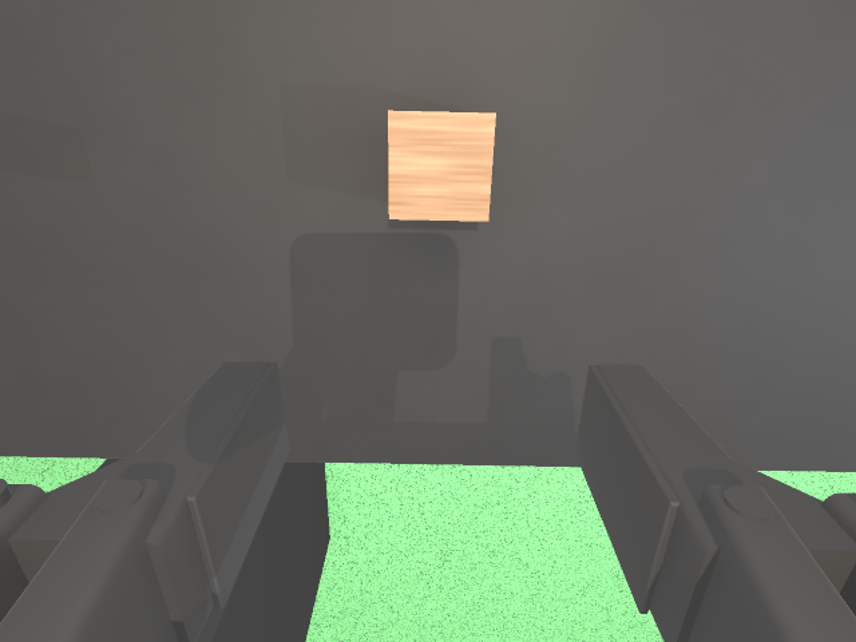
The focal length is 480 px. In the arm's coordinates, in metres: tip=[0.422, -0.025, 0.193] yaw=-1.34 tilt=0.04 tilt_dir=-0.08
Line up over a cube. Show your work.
Cube: at (440, 165)
Going straight down, the gripper lands at: (430, 241)
Gap right in the picture: about 0.003 m
Gap up in the picture: about 0.035 m
Picture right, in the arm's axes = (cos(yaw), sin(yaw)) = (cos(-1.34), sin(-1.34)) = (0.229, -0.973)
Picture up, in the arm's axes = (-sin(yaw), cos(yaw)) = (0.973, 0.229)
Move = gap right * picture right + gap up * picture up = 0.003 * (0.229, -0.973) + 0.035 * (0.973, 0.229) = (0.035, 0.005) m
Target = tip + move = (0.422, -0.025) + (0.035, 0.005) = (0.457, -0.020) m
Length of the move = sqrt(0.035^2 + 0.005^2) = 0.035 m
Lined up to begin with (within 0.02 m)? 0.035 >= 0.02, so no
